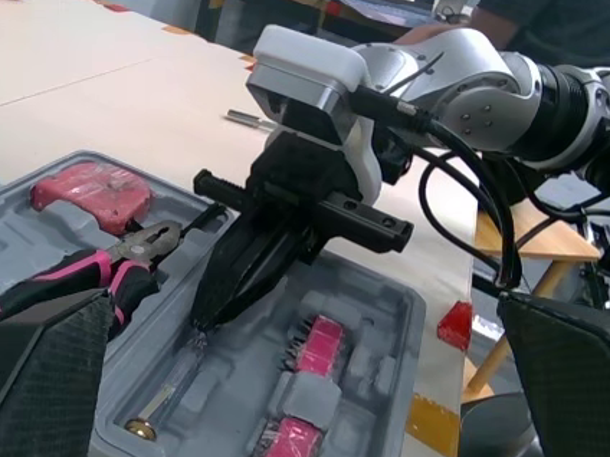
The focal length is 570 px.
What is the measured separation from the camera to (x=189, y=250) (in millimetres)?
324

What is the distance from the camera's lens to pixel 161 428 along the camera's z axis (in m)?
0.222

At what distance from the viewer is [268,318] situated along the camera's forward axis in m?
0.300

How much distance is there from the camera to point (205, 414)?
0.235 m

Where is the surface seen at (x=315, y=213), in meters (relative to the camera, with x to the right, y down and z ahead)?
(0.005, -0.007, 0.288)

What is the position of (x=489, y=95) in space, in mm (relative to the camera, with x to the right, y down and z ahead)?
(101, -73, 325)

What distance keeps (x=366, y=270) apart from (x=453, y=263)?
0.122 metres

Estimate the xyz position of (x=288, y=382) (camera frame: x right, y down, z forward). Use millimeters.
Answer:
(-8, 72, 261)

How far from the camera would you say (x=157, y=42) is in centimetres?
72.8

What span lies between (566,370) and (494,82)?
0.265m

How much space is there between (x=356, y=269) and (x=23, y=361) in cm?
29.9

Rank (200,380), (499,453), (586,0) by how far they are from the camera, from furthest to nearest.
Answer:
1. (586,0)
2. (499,453)
3. (200,380)

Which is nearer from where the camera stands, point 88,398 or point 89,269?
point 88,398

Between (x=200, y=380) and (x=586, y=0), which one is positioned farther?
(x=586, y=0)

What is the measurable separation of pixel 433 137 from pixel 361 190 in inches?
2.11

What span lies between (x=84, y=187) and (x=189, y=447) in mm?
189

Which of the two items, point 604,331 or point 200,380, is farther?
point 200,380

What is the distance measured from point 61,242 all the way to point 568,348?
0.911 feet

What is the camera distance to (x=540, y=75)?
0.340 meters

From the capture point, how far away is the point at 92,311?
91 mm

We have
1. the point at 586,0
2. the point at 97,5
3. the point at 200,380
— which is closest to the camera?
the point at 200,380

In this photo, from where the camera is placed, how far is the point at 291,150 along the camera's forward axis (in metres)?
0.293

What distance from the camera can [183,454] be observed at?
0.215 meters
